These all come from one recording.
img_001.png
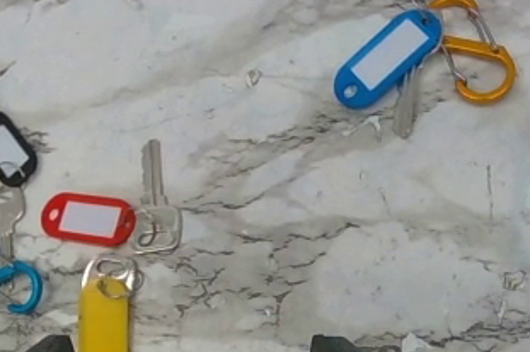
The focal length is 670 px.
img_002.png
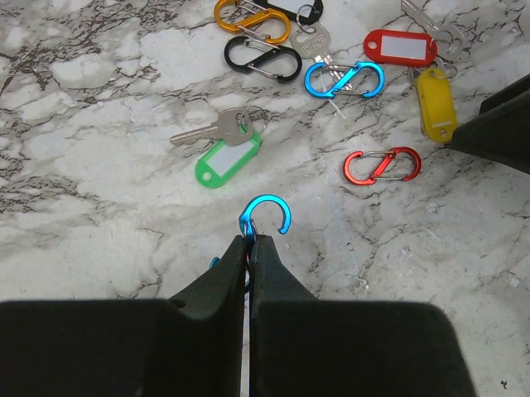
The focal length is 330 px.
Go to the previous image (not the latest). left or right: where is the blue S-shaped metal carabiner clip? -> left
